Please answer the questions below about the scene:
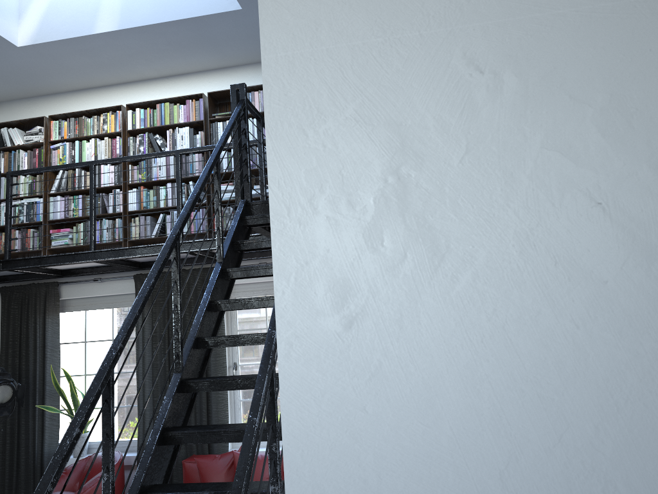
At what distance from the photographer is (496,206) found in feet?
2.85

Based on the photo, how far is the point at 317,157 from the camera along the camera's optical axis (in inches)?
36.7

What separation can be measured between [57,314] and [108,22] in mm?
3001

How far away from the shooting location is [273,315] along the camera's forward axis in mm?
1957

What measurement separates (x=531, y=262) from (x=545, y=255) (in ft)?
0.08

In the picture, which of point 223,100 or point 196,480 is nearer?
point 196,480

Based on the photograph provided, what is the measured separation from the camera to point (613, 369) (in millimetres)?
804

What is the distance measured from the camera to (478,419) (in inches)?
32.5

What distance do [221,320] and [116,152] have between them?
3.62m

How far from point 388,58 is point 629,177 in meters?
0.41

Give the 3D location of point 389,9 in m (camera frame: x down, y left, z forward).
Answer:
(-0.36, -0.10, 0.95)

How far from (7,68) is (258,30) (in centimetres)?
264

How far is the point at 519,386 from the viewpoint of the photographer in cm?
82

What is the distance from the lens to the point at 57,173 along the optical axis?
242 inches

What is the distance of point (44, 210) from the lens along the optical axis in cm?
595

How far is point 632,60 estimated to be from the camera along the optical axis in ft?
2.85

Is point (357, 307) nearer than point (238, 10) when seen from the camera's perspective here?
Yes

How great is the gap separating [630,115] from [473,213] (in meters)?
0.27

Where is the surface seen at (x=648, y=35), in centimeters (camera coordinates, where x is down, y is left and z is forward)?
(-29, -49, 87)

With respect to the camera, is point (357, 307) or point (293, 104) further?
point (293, 104)

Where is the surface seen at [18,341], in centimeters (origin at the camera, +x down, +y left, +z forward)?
(122, 322, 592)

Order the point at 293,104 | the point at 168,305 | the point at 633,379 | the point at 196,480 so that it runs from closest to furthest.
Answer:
the point at 633,379 → the point at 293,104 → the point at 196,480 → the point at 168,305

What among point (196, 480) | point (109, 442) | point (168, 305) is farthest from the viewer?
point (168, 305)
